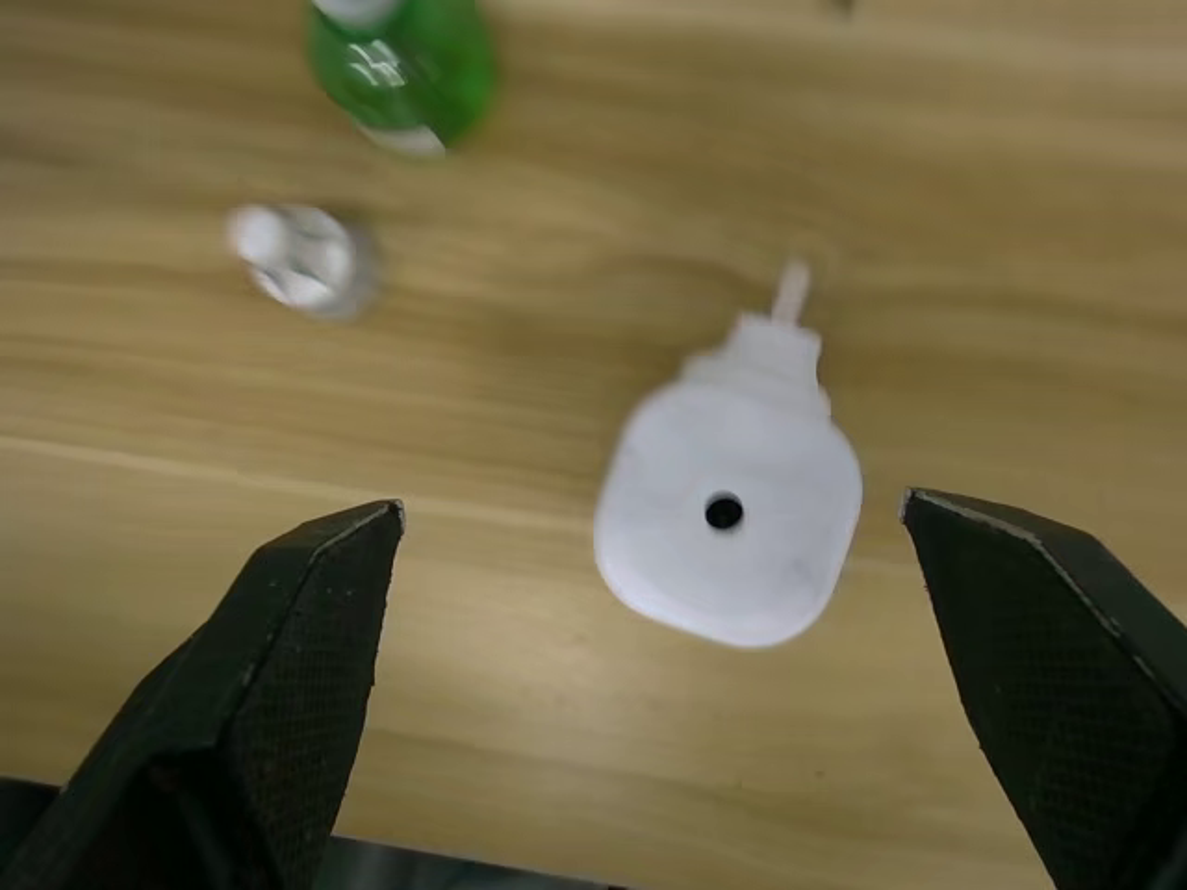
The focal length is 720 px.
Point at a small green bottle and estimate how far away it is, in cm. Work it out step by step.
Pixel: (405, 65)
Opposite edges: (318, 77), (494, 77)
Size in pixels = 494 - 318 = 176 px
Actual size ≈ 4.1 cm
Distance = focal length × actual size / size in pixels = 720 × 4.1 / 176 = 16.8 cm
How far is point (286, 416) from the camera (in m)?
0.20
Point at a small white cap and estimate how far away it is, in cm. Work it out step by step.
Pixel: (256, 230)
Opposite edges: (258, 206), (258, 266)
Size in pixels = 266 - 206 = 60 px
Actual size ≈ 1.3 cm
Distance = focal length × actual size / size in pixels = 720 × 1.3 / 60 = 15.6 cm
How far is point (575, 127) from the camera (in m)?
0.19
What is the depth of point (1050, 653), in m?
0.07
